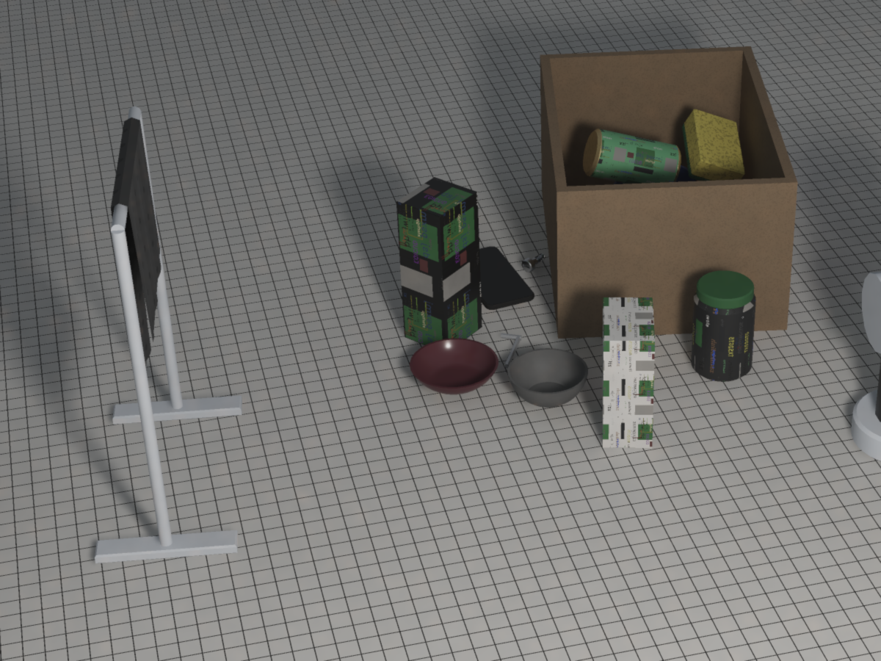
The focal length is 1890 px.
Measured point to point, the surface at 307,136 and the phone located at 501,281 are 1.8ft apart.
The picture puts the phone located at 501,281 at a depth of 8.5ft.
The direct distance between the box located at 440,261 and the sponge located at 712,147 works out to 1.5ft.
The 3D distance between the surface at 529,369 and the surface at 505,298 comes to 0.6ft.
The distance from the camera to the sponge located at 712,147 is 8.6ft.
